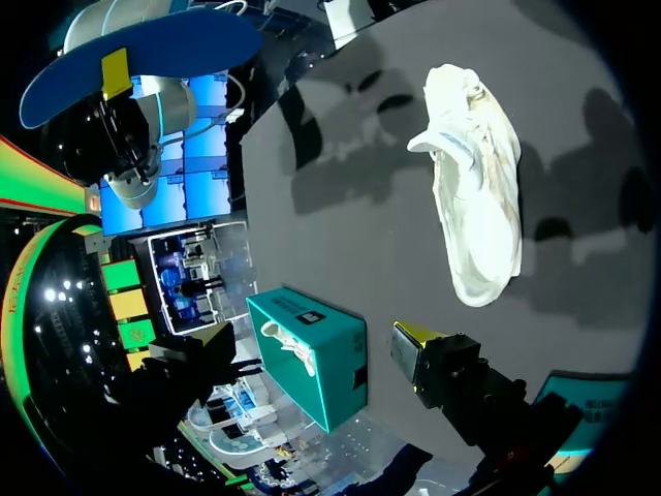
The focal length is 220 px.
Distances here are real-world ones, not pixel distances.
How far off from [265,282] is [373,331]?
55.0 centimetres

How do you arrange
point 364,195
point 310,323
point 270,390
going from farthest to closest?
point 270,390 → point 310,323 → point 364,195

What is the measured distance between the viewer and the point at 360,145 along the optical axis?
36.9cm

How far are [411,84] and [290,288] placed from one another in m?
0.643

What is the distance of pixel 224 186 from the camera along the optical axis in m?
2.099

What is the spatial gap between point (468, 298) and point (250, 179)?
839 mm

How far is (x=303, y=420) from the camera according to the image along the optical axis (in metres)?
3.126

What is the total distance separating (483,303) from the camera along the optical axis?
0.501ft

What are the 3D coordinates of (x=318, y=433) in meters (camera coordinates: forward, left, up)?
(2.774, 0.057, -3.280)

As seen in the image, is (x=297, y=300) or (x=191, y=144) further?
(x=191, y=144)

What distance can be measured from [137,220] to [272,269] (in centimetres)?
177.3

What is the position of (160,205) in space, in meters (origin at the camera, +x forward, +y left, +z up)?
(1.679, 1.568, 0.398)

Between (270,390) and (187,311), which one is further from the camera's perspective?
(187,311)

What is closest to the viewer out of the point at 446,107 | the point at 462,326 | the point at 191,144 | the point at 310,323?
the point at 446,107

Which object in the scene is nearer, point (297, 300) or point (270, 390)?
point (297, 300)

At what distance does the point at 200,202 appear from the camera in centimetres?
194.7

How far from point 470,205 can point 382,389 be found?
0.468 m

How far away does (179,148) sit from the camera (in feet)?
5.718

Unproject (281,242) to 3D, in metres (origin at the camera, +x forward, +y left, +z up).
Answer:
(0.684, 0.128, 0.012)

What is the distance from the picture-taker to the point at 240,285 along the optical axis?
14.090ft

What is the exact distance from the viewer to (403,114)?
11.22 inches

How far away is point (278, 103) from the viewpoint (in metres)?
0.563

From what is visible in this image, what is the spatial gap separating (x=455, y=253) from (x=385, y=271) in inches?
7.65
